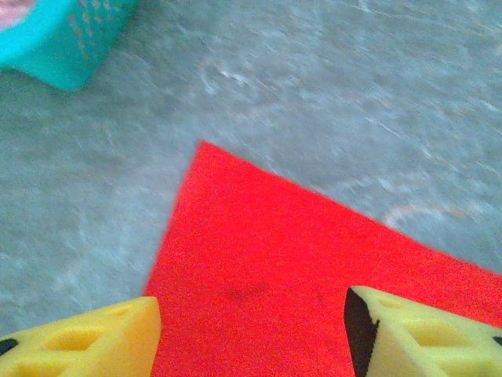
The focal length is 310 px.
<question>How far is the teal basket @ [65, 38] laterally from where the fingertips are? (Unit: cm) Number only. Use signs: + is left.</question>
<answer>10.1</answer>
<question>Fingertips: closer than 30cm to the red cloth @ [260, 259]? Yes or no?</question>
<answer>Yes</answer>
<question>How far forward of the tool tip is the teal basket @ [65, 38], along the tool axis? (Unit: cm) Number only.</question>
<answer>11.4</answer>
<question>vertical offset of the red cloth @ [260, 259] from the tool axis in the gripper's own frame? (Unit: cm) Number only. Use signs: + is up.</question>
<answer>-7.2</answer>
